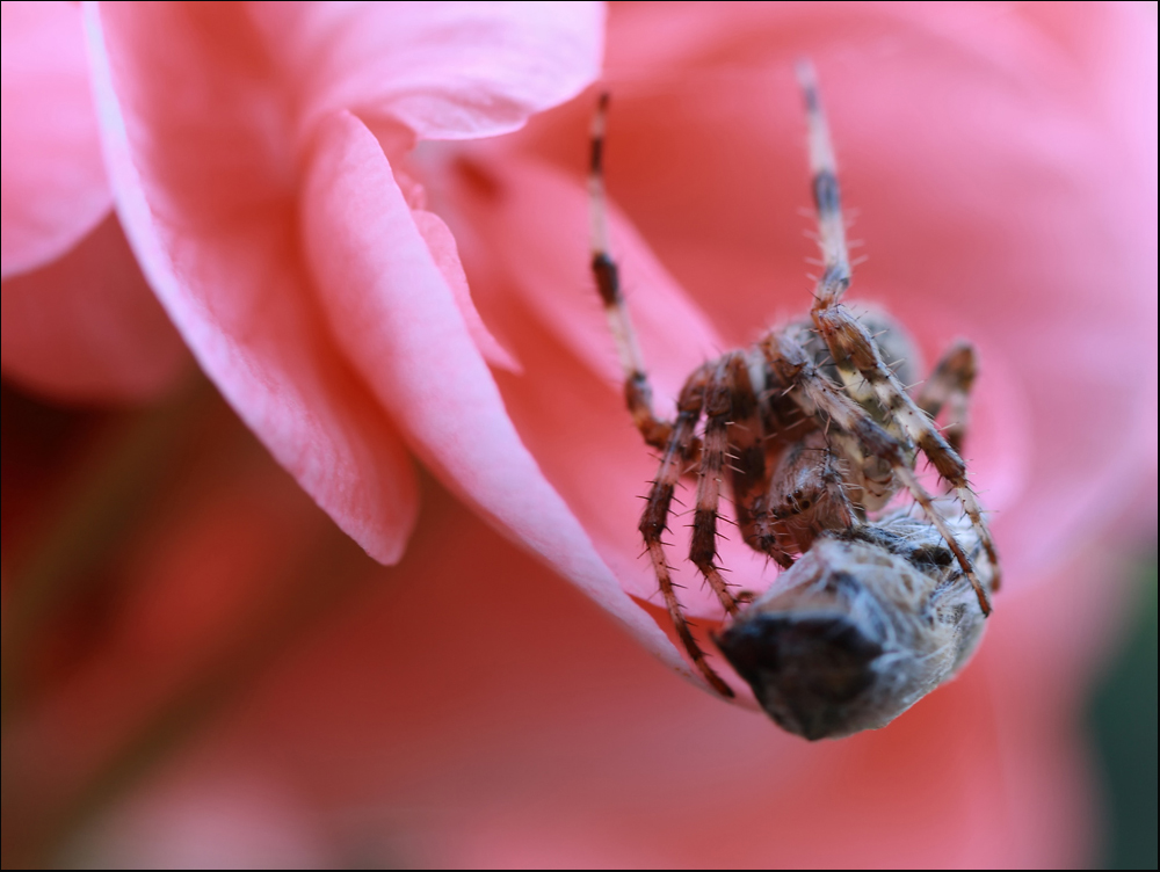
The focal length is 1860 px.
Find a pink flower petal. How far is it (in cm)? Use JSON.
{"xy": [435, 358], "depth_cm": 6.5}
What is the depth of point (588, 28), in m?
0.069
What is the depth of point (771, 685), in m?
0.072
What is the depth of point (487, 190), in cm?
8.6
